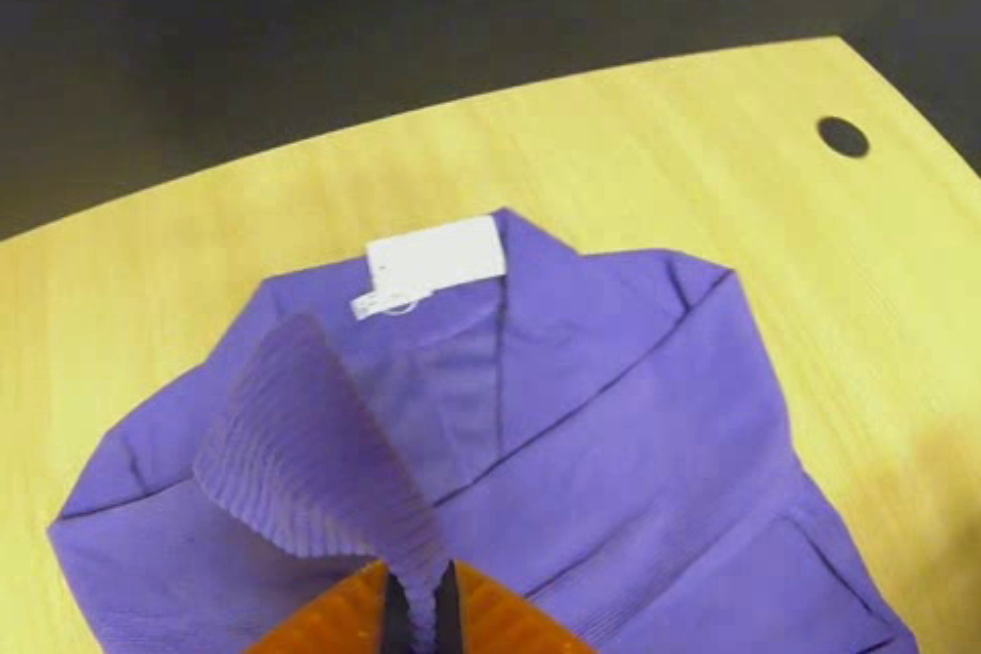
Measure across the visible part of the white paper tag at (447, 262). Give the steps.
Physical size ≈ 9.1 cm
Endpoints: (371, 280), (503, 249)
Apparent size = √((503 - 371)² + (280 - 249)²) = 136 px
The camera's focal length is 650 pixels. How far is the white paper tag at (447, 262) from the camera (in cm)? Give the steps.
Distance from the camera = focal length × physical size / apparent size = 650 × 9.1 / 136 = 43.5 cm
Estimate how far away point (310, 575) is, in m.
0.31
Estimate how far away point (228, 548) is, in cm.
32.9
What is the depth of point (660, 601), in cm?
30.6
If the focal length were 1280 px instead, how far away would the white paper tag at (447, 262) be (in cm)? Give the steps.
Distance from the camera = focal length × physical size / apparent size = 1280 × 9.1 / 136 = 85.6 cm
